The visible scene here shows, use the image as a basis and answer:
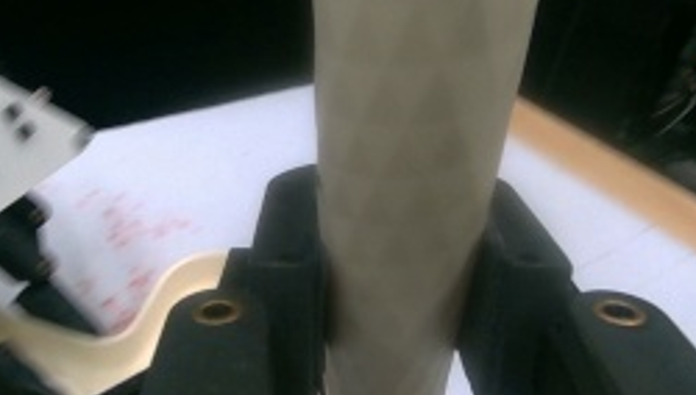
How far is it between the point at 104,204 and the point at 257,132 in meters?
0.132

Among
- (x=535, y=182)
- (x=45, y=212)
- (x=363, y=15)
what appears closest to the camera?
(x=363, y=15)

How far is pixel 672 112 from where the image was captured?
1721mm

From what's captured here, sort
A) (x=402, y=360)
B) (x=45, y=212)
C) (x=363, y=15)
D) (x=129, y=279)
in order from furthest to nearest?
(x=129, y=279) > (x=45, y=212) > (x=402, y=360) > (x=363, y=15)

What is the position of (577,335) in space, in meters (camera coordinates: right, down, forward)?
(0.026, 0.016, 0.069)

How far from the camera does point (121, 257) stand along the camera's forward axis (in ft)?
1.085

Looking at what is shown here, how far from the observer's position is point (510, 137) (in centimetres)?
52.9

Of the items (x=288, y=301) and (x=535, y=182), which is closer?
(x=288, y=301)

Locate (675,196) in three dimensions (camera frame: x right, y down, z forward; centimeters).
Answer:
(25.9, -0.1, 48.3)

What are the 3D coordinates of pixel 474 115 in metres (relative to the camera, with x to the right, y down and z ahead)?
(0.014, -0.009, 0.068)

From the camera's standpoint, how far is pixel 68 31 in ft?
2.799

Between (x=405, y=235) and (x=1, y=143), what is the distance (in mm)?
152

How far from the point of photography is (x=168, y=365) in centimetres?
6.2

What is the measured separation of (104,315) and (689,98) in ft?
5.950

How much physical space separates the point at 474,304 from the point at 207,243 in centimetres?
28.1

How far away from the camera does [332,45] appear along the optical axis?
0.067 metres

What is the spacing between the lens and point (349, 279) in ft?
0.277

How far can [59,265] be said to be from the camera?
0.321 meters

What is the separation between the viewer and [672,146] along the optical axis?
1779 mm

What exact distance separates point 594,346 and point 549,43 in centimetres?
143.8

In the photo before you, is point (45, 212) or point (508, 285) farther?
point (45, 212)
